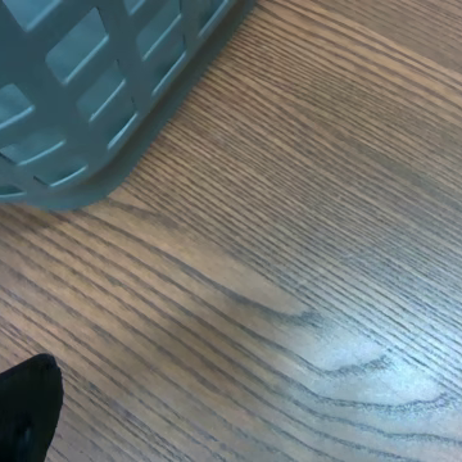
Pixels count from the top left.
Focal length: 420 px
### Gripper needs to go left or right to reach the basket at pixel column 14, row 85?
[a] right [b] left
[b] left

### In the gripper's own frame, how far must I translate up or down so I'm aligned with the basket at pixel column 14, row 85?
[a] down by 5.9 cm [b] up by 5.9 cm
[b] up by 5.9 cm

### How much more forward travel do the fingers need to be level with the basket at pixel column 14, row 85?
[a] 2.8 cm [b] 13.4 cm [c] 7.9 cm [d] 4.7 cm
[d] 4.7 cm

